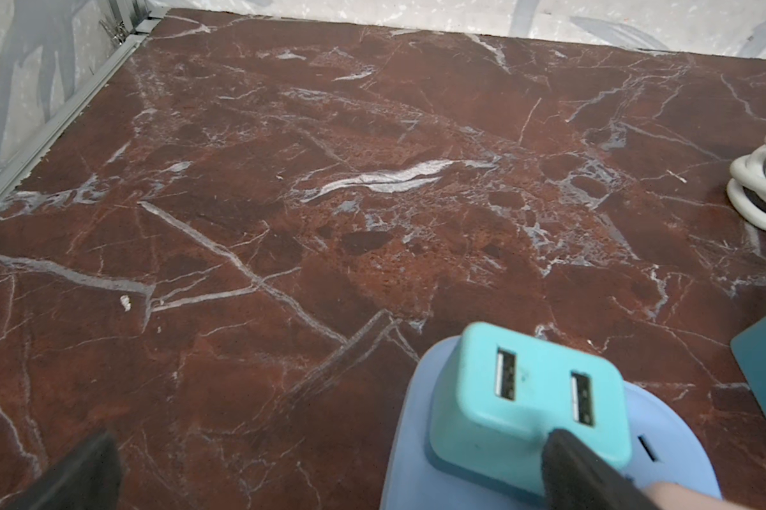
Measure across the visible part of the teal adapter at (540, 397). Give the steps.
Actual size ≈ 4.0 cm
Edges: (514, 487), (557, 344)
Size in the image = √((557 − 514)² + (487 − 344)²) = 149 px
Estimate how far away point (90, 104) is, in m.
0.31
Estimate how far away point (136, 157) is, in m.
0.27
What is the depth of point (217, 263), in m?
0.22
